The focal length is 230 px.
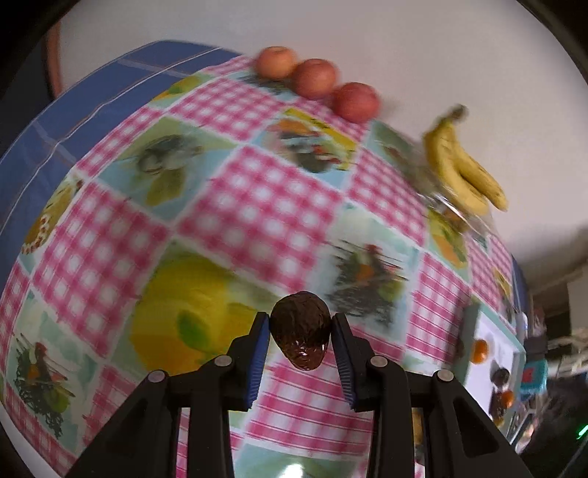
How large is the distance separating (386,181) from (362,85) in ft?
0.545

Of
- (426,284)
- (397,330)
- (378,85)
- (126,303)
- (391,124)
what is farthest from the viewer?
(391,124)

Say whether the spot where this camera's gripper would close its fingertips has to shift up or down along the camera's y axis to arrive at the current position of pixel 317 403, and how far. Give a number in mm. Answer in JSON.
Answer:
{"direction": "down", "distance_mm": 86}

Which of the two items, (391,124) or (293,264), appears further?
(391,124)

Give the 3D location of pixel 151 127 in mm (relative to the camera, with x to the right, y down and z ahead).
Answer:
(-170, -153, 190)

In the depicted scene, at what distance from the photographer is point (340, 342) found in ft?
0.299

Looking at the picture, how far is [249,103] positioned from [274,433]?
1.204 feet

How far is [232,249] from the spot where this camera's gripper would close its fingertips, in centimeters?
8.4

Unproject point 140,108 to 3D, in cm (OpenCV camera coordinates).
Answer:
(-20.7, -19.7, 19.3)

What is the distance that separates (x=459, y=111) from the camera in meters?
0.206

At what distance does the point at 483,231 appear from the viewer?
268 mm

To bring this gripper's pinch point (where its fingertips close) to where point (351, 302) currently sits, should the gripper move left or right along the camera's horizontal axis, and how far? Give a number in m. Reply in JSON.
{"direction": "right", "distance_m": 0.051}

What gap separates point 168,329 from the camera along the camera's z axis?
14.2 centimetres

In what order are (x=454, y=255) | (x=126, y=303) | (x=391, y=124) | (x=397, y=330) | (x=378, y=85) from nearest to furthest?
(x=126, y=303)
(x=397, y=330)
(x=454, y=255)
(x=378, y=85)
(x=391, y=124)

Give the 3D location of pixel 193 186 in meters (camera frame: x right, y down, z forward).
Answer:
(-0.096, -0.066, 0.186)

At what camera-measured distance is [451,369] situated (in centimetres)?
21.6

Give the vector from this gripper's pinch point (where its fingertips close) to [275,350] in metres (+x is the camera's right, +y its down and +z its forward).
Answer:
(-0.017, 0.037, 0.035)

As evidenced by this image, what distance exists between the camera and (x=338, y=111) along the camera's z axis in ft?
0.970

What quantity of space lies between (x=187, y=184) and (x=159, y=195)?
29 millimetres

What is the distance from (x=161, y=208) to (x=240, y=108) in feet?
0.561

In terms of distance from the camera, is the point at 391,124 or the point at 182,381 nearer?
the point at 182,381

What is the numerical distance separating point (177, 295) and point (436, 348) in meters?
0.279

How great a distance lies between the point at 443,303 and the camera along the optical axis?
0.794 ft

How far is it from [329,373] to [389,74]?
17.91 inches

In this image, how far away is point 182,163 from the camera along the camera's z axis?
189mm

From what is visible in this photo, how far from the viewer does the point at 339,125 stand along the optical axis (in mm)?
296
